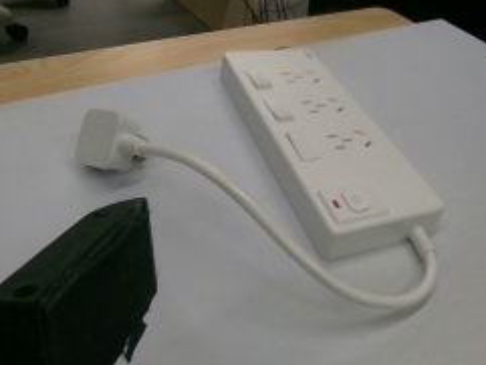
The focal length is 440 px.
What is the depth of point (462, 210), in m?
0.319
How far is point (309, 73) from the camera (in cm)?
37.7
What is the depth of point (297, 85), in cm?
35.7
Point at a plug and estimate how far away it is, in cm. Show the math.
Position in the image: (103, 148)
Edge pixels: (102, 167), (118, 113)
Size in the image = √((118 − 102)² + (167 − 113)²) = 56 px
Actual size ≈ 3.4 cm
Distance = focal length × actual size ÷ size in the image = 440 × 3.4 ÷ 56 = 26.7 cm
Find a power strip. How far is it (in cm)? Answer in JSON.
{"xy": [361, 196], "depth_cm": 26.9}
